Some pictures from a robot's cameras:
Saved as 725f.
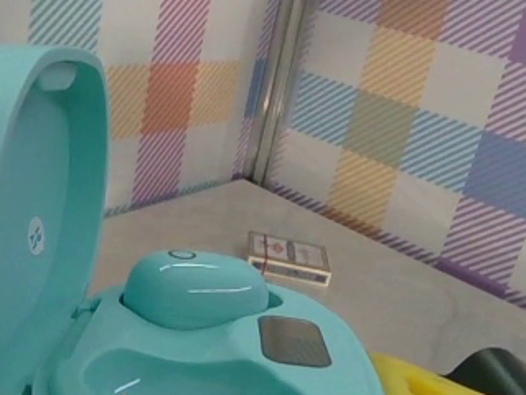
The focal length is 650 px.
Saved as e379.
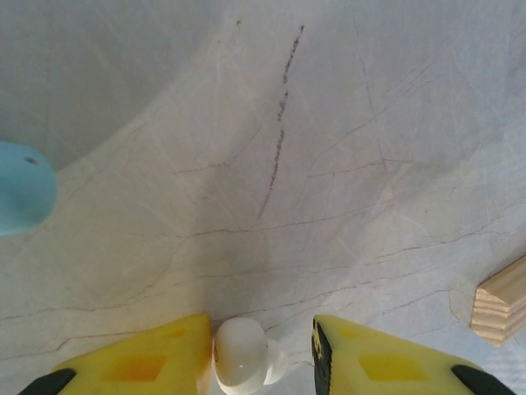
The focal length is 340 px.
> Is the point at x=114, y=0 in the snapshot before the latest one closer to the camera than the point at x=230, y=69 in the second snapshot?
no
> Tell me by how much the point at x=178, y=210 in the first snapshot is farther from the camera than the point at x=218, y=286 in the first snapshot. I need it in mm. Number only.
699
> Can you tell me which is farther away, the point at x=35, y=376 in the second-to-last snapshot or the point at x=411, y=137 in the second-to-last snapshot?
point at x=411, y=137 in the second-to-last snapshot
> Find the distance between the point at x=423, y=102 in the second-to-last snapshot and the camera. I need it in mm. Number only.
859
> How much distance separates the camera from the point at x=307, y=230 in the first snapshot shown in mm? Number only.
822
